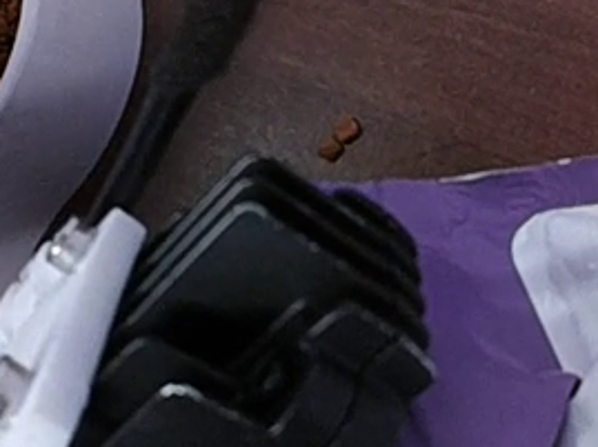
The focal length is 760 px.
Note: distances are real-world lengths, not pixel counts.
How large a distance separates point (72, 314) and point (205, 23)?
240 mm

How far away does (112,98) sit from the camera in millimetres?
292

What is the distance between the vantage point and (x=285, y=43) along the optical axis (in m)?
0.279

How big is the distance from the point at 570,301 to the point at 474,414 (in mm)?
30

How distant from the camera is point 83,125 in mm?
285

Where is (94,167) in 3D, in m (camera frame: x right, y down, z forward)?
(-0.083, -0.024, 0.300)

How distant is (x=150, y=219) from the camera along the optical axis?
288 mm

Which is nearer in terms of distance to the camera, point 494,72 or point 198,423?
point 198,423

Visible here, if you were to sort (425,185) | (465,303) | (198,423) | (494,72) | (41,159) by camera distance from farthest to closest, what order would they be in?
1. (41,159)
2. (494,72)
3. (425,185)
4. (465,303)
5. (198,423)

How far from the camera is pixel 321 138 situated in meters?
0.269

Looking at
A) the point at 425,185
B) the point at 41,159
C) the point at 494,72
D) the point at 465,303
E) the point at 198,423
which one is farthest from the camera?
the point at 41,159

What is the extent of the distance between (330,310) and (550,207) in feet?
0.233

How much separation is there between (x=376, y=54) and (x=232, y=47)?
0.057m

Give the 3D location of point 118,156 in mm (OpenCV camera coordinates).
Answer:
(-72, -27, 296)

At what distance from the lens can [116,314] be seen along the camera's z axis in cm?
7.1

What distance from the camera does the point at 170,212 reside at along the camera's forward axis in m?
0.285

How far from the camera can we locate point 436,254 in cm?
11.8

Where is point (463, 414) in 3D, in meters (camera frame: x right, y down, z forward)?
(0.018, 0.021, 0.082)

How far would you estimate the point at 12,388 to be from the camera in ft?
0.213

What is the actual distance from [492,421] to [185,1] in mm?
253

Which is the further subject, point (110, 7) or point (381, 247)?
point (110, 7)
